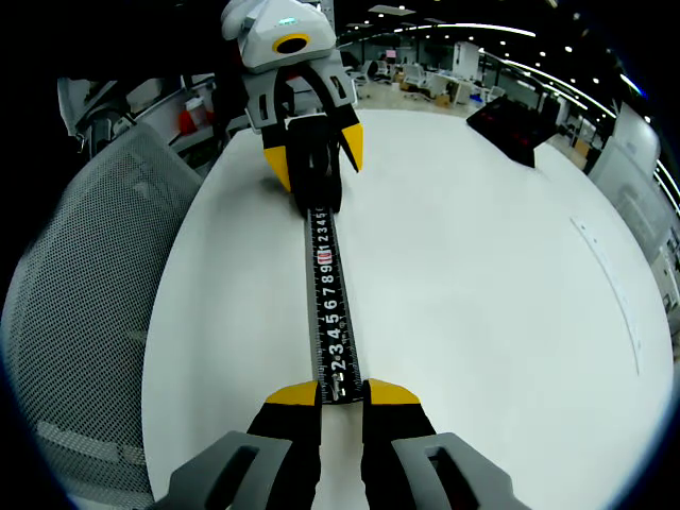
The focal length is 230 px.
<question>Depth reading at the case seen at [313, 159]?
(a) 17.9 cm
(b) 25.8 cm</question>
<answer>(a)</answer>
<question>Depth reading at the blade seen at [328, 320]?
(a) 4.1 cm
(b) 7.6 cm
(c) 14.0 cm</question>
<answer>(c)</answer>
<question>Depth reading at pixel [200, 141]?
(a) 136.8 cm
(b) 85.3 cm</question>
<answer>(b)</answer>
